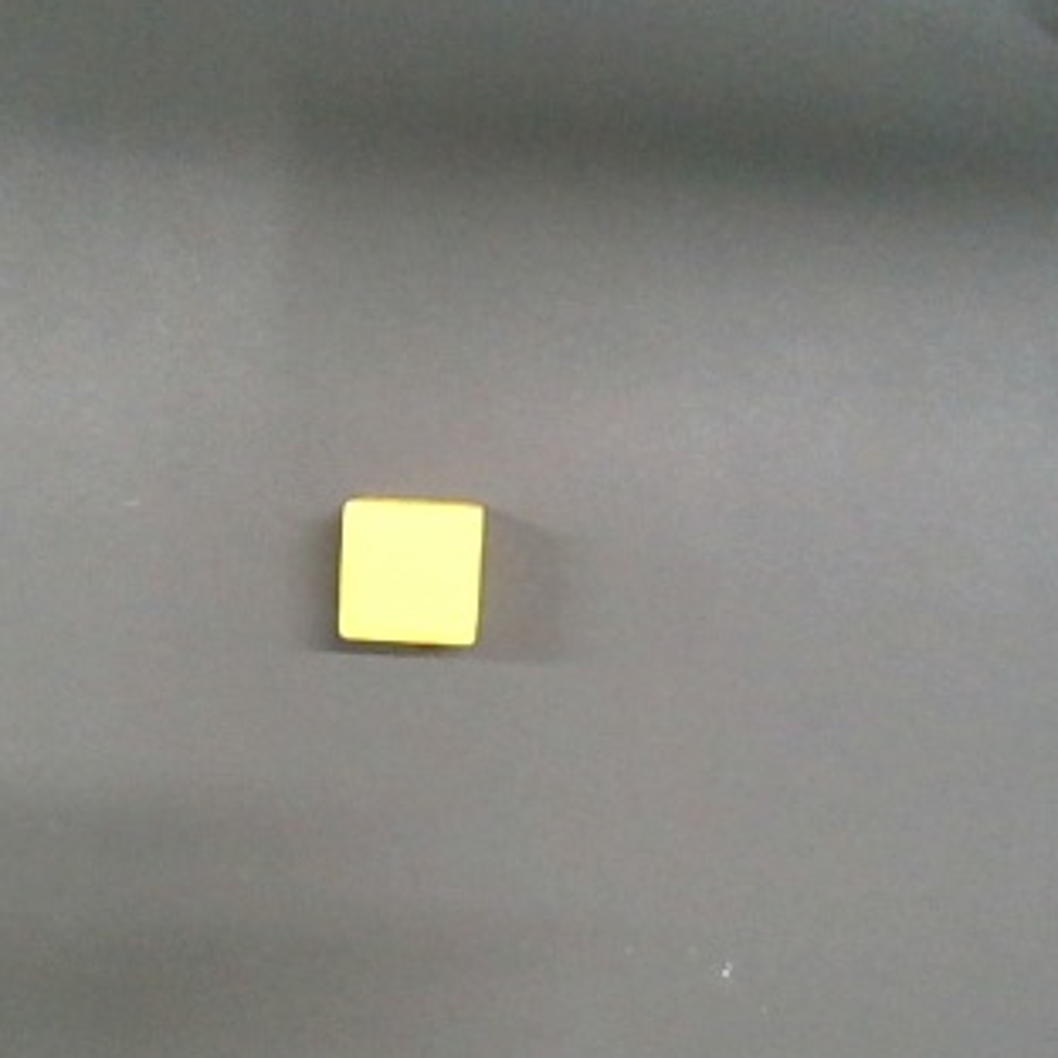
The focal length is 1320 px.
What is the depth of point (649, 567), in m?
0.526
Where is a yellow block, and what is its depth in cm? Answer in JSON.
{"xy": [408, 584], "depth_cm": 48.3}
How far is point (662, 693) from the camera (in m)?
0.533
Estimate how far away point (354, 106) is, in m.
0.504
